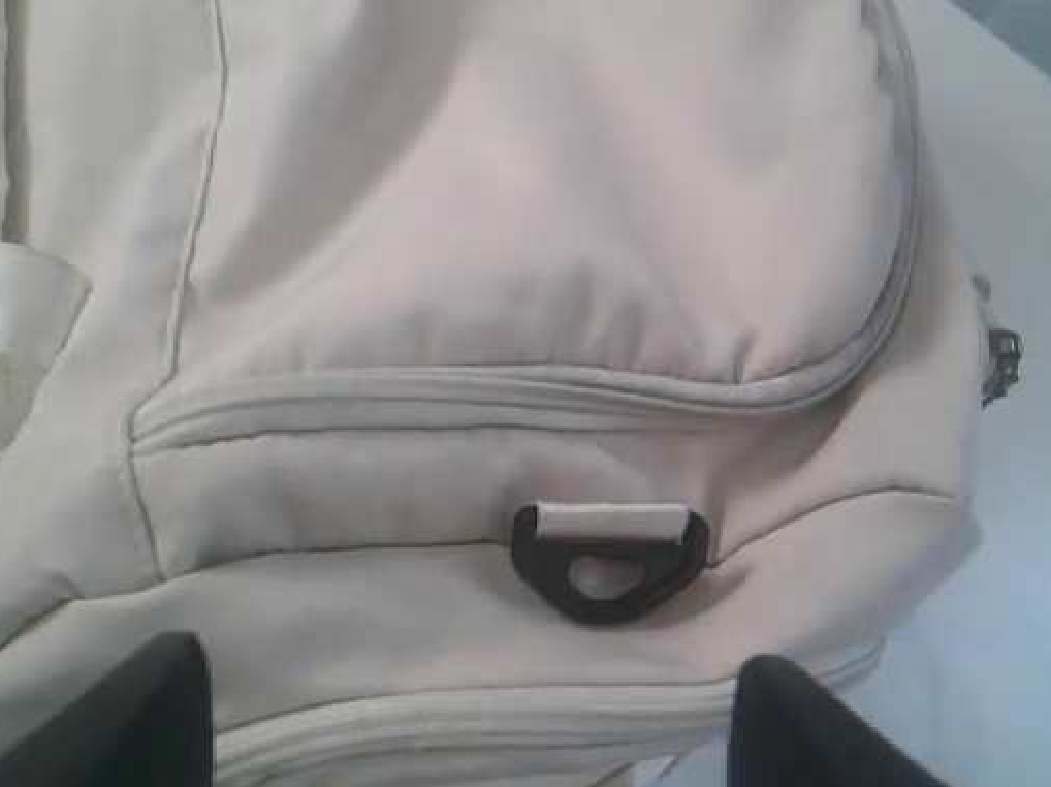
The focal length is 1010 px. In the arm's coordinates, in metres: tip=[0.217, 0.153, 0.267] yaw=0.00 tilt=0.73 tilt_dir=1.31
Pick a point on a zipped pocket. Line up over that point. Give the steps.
Zipped pocket: pixel (523, 726)
Going straight down, the gripper lands at: (338, 766)
Gap right in the image ≈ 0.042 m
Gap up in the image ≈ 0.009 m
Image right, in the arm's axes = (cos(yaw), sin(yaw)) = (cos(0.00), sin(0.00)) = (1.000, 0.000)
Image up, in the arm's axes = (-sin(yaw), cos(yaw)) = (0.000, 1.000)
Move = gap right × image right + gap up × image up = 0.042 × (1.000, 0.000) + 0.009 × (0.000, 1.000) = (0.042, 0.009) m
New position = tip + move = (0.217, 0.153) + (0.042, 0.009) = (0.259, 0.162) m
Length of the move = √(0.042² + 0.009²) = 0.043 m
Already lined up (within 0.02 m)? 0.043 ≥ 0.02, so no
